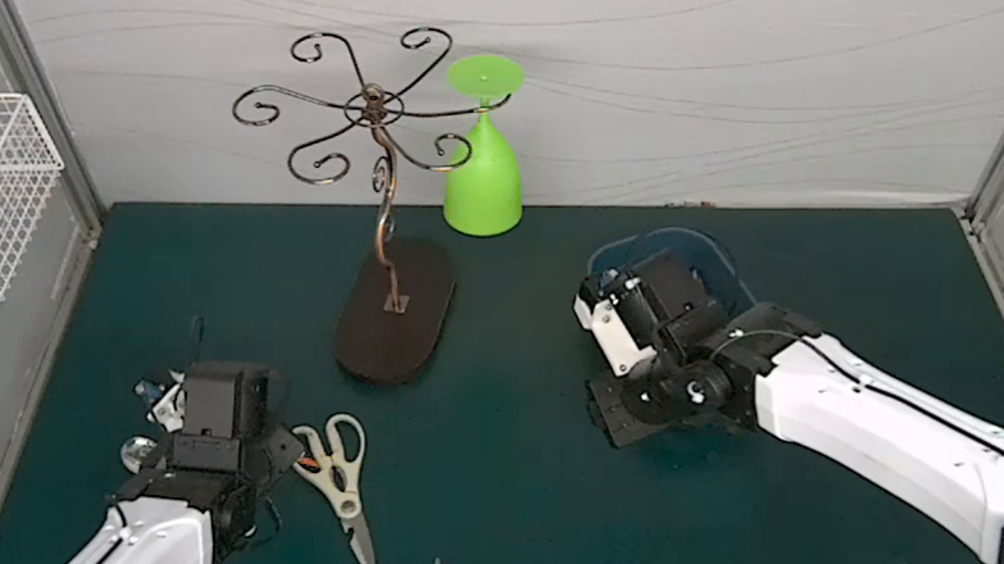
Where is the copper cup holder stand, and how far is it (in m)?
(394, 323), 1.108 m
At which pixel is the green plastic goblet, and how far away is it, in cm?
(485, 176), 94.5 cm
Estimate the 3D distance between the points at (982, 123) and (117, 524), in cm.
108.7
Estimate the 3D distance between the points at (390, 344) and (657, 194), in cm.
42.4
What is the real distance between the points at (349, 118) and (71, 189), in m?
0.519
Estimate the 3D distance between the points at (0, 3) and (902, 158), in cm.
107.8
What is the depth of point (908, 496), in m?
0.553
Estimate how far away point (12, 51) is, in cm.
103.8
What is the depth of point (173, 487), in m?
0.644
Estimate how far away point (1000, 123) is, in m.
1.169
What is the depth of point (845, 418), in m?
0.570
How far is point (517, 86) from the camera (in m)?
0.894
